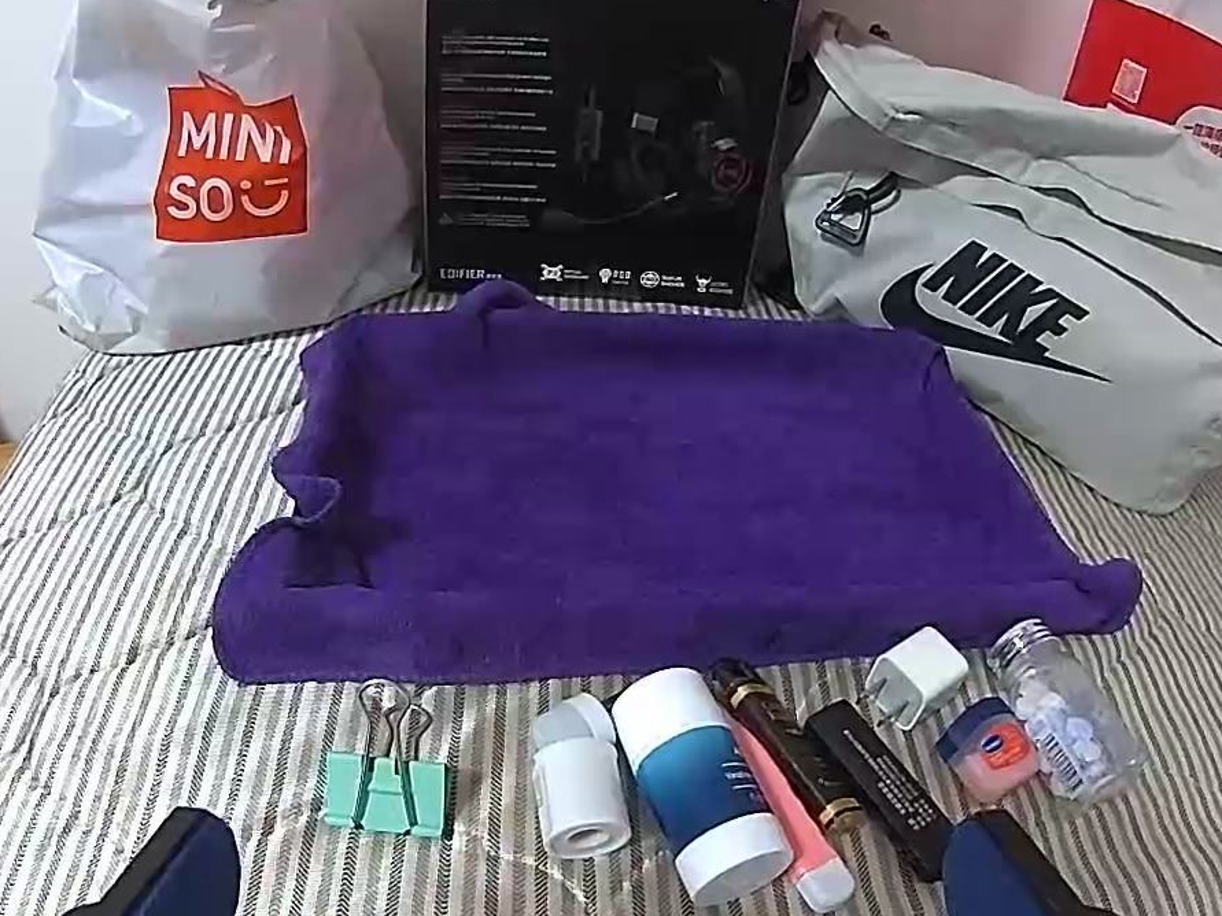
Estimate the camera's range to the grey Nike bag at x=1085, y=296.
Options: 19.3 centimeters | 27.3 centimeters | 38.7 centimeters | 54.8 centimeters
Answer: 38.7 centimeters
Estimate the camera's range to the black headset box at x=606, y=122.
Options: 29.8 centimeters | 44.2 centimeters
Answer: 44.2 centimeters
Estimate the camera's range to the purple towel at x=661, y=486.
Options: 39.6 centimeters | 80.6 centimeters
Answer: 39.6 centimeters
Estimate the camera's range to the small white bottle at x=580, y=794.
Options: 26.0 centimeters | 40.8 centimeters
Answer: 26.0 centimeters
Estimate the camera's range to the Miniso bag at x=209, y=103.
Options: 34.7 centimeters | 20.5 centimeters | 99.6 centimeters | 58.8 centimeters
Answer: 34.7 centimeters
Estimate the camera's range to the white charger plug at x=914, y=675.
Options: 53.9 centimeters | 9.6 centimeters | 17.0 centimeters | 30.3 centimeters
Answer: 30.3 centimeters
